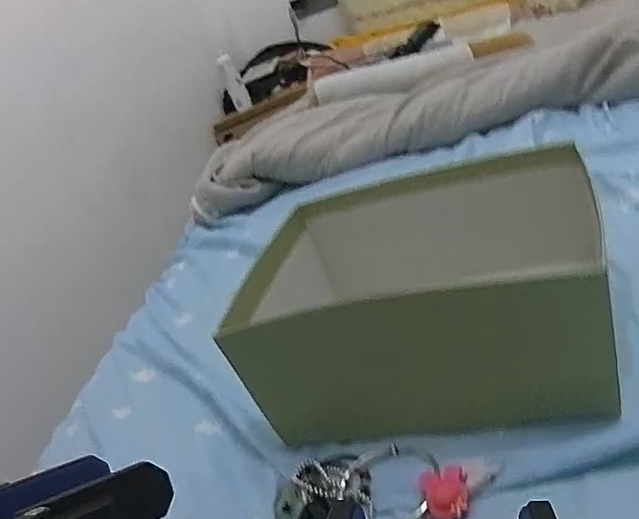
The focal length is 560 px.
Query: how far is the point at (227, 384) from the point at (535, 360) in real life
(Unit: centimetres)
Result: I'd say 29.5 cm.
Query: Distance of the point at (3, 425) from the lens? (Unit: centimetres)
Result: 99.7 cm from the camera.
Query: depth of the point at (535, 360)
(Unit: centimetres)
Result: Estimated at 28.6 cm.
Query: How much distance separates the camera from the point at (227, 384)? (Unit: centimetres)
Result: 49.3 cm, roughly.
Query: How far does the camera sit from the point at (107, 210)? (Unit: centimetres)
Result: Roughly 137.5 cm from the viewpoint.
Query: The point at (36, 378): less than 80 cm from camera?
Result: no
